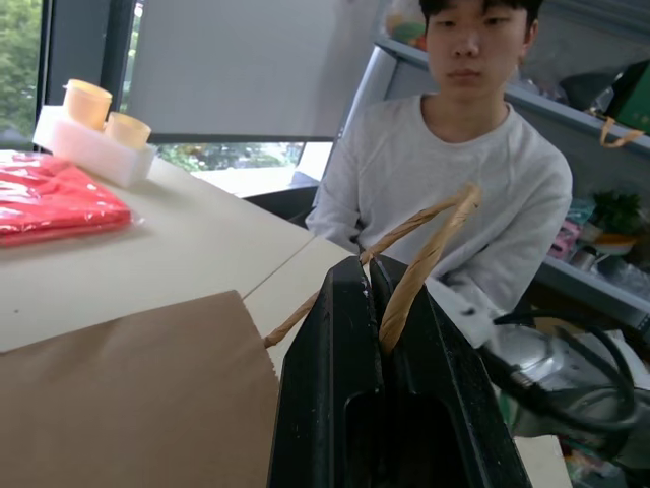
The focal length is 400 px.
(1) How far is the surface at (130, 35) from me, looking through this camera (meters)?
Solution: 0.857
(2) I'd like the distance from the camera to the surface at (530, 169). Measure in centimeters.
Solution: 70.9
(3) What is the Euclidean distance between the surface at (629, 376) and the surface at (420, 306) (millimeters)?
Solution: 261
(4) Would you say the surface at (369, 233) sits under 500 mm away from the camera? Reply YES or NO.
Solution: NO
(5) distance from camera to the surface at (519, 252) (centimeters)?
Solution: 73.6
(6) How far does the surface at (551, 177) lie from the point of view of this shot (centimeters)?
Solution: 70.4
